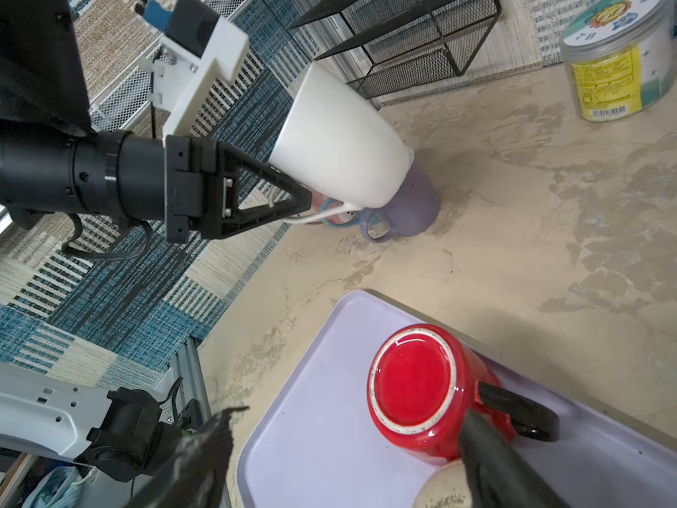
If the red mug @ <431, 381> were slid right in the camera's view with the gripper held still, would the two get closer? no
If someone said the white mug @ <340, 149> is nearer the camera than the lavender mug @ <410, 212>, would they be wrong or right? right
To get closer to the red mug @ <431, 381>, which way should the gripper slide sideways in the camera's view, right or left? right
